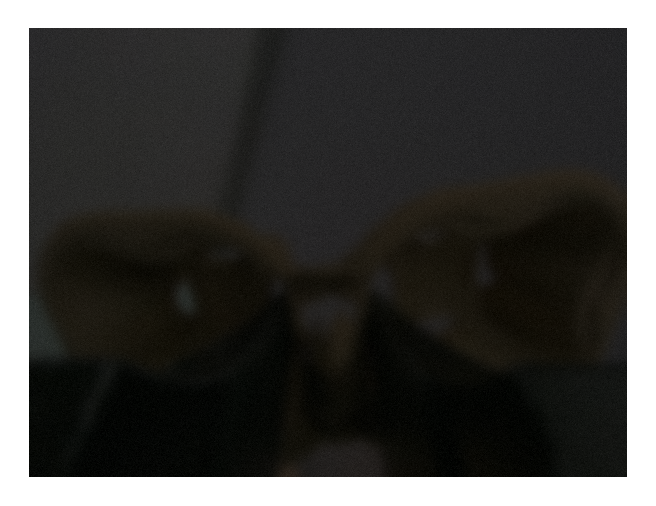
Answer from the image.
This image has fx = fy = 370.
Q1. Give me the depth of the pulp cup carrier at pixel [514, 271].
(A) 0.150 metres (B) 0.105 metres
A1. A

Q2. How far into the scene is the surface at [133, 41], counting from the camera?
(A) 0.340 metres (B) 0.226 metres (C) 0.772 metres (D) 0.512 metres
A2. D

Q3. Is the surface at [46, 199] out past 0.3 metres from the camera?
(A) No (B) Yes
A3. B

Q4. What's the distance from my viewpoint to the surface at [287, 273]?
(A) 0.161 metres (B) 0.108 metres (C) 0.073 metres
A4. B

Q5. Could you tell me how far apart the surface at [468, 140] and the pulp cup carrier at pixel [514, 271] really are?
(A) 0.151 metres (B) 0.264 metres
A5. B

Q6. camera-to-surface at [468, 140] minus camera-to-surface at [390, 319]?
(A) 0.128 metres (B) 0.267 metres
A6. B

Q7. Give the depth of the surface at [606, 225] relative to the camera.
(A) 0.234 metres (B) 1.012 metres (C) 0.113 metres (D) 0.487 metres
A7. C

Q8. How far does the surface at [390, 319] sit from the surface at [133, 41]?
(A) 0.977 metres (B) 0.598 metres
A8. B

